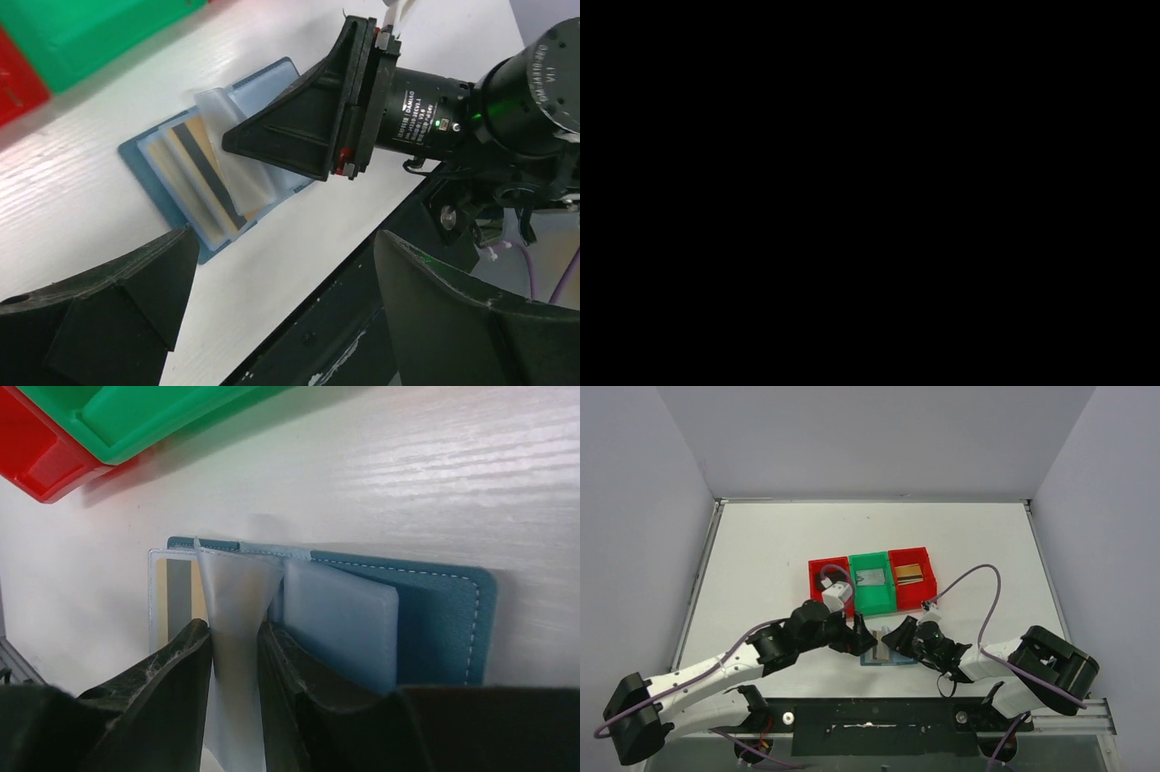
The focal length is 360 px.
measured fingertip distance to the teal-blue card holder @ (442, 610): 77 millimeters
